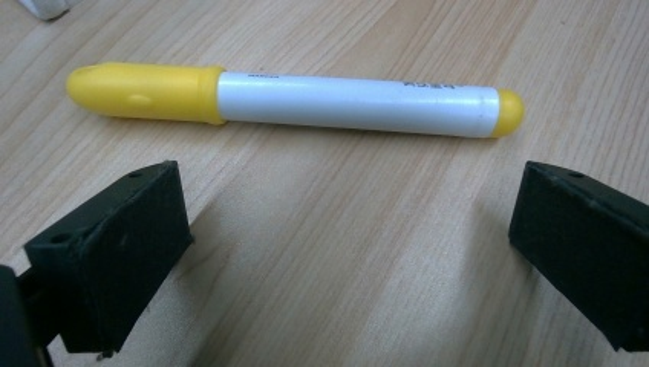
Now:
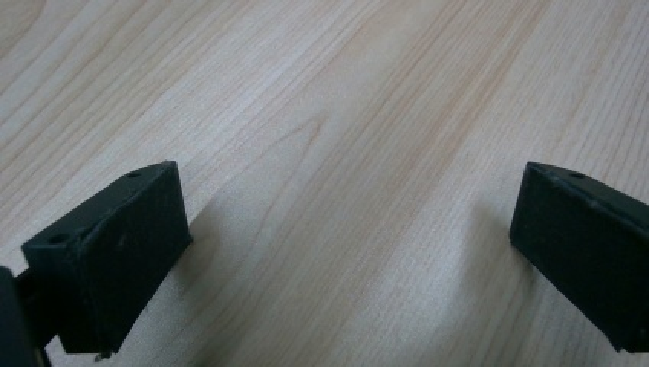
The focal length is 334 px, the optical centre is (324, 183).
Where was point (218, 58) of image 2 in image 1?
[115, 169]
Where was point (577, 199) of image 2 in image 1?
on the gripper
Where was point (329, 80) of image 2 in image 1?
[243, 190]
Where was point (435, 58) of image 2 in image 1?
[366, 154]
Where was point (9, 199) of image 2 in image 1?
out of view
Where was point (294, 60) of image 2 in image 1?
[204, 166]
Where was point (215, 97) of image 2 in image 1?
hidden
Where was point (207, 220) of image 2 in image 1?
moved
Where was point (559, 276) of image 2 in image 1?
on the gripper
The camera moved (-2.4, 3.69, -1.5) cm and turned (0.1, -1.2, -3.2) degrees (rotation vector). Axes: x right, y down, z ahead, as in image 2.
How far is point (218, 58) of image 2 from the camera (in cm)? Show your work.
In image 1: (115, 169)
Lens distortion: small
Without the rotation = (115, 169) rotated by (-0.1, 1.2, 3.2) degrees = (126, 158)
Shift in y = 158 - 58 = 100 px
Pixels from centre = 158 - 183 = -25 px
Depth = (focal length * move down - pixels from centre * move ahead) / shift = (334 * 3.69 - (-25) * (-1.5)) / 100 = (1232.46 - 37.5) / 100 = 1194.96 / 100 = 11.9 cm
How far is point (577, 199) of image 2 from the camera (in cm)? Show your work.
In image 1: it moves with the camera, so can't triangulate
Depth ≈ 6.5 cm
